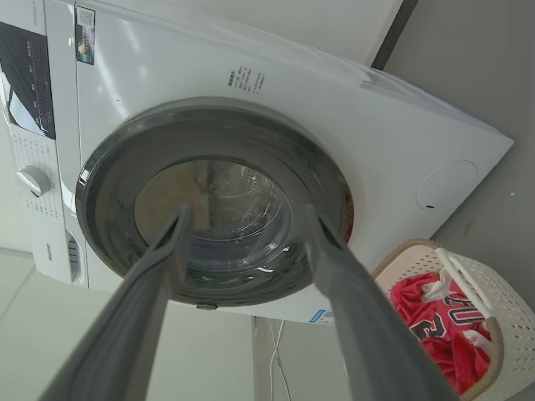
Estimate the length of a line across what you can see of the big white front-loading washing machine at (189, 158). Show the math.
Real size ≈ 80.6 cm
Edge pixels: (9, 129), (460, 203)
Apparent size = √((460 - 9)² + (203 - 129)²) = 457 px
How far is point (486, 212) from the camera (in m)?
0.505
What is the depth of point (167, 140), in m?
0.379
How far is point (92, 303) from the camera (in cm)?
125.7
